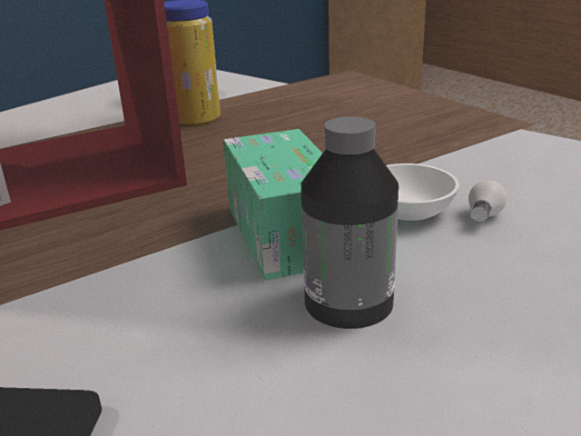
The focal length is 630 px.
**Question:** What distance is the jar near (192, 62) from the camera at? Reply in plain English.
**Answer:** 72.4 centimeters.

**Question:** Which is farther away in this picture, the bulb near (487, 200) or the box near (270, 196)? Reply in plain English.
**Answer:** The bulb, I'd say.

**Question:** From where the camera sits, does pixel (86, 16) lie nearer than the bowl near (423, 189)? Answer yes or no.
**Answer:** No

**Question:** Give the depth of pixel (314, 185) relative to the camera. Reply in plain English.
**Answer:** 37.4 centimeters or so.

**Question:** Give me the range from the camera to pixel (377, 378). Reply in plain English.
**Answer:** The depth is 36.1 centimeters.

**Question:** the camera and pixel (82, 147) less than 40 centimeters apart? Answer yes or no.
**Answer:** No

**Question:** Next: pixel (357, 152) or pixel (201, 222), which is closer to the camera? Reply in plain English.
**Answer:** The closer one is pixel (357, 152).

